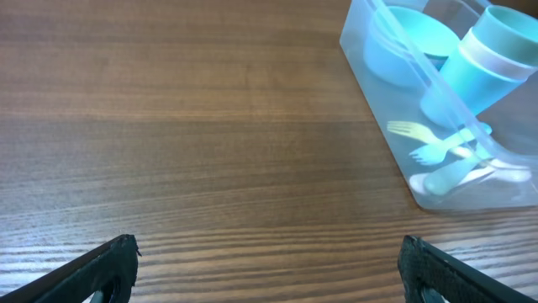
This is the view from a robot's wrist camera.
What is the current distance between the fingertips and the green cup?
30.4cm

